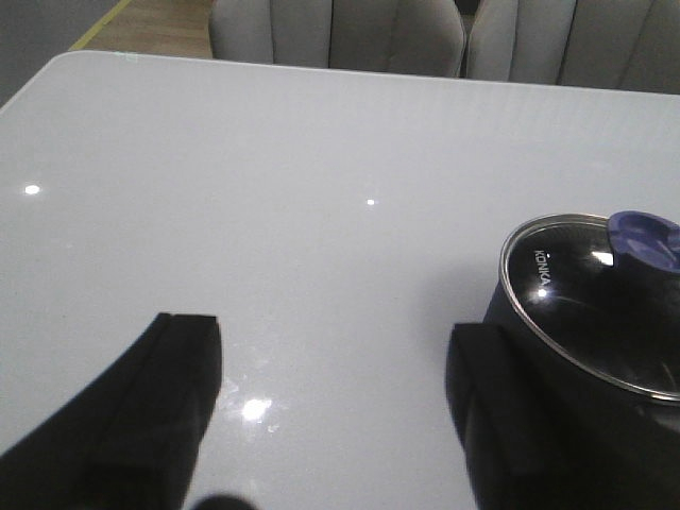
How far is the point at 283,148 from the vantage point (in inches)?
25.96

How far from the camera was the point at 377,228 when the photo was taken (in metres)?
0.55

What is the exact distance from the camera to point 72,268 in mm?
473

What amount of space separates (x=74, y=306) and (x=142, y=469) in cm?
41.3

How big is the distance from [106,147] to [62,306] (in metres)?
0.25

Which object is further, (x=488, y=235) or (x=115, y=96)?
(x=115, y=96)

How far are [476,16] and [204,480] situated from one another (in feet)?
3.20

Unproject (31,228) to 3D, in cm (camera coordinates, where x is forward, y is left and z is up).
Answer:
(50.7, 29.7, 0.4)

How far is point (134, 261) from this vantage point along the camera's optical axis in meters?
0.48

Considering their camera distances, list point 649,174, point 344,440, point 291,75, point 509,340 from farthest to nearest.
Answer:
point 291,75 → point 649,174 → point 344,440 → point 509,340

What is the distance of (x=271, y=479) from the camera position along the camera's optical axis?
34.2cm

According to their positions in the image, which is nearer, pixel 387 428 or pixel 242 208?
pixel 387 428

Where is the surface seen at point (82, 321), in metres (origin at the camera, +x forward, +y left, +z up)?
(0.429, 0.210, -0.071)

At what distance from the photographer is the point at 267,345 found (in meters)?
0.42

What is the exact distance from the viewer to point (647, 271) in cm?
33.1

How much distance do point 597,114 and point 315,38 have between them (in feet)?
1.89

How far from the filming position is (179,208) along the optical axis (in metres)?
0.55

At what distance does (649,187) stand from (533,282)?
1.234 feet

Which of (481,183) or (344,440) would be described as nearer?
(344,440)

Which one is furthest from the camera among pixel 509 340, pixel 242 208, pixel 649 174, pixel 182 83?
pixel 182 83

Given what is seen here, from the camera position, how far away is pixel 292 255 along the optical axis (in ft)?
1.67

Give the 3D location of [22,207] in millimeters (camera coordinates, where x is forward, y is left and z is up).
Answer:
(531, 319, 26)

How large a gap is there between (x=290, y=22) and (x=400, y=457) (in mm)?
919
